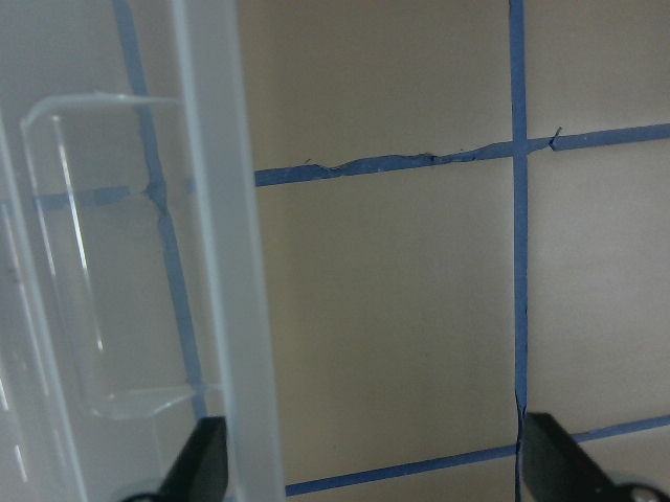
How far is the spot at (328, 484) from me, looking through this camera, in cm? Estimated at 37.6 cm.
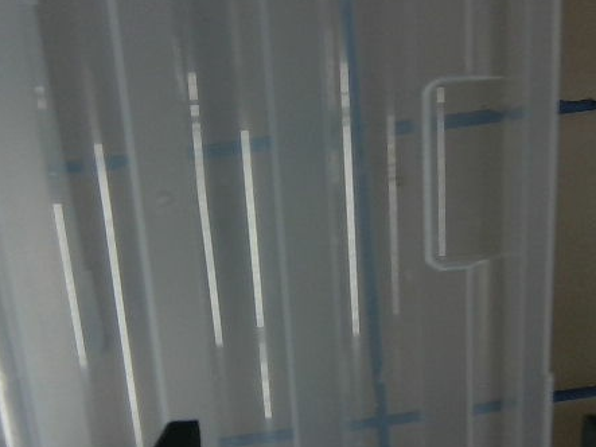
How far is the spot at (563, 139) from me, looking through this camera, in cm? Estimated at 45.2 cm.
